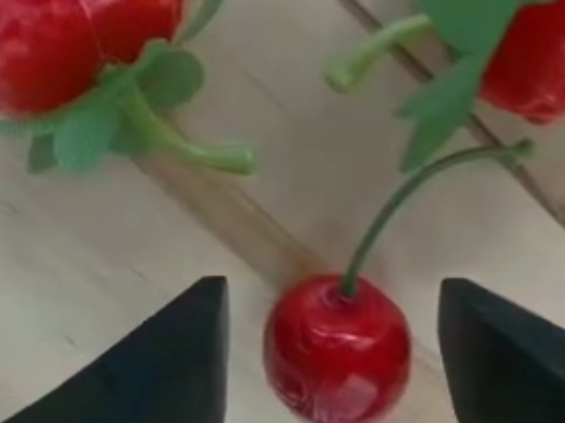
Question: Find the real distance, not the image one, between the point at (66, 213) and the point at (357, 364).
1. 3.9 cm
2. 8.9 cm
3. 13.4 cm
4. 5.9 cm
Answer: 4

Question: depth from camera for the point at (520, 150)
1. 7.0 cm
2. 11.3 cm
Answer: 2

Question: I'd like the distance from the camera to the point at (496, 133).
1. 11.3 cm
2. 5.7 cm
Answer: 1

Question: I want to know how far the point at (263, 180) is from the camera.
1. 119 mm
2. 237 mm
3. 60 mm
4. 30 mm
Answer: 1

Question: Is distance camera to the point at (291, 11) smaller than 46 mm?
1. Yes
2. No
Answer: 2

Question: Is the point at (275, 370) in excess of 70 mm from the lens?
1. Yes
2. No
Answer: 1

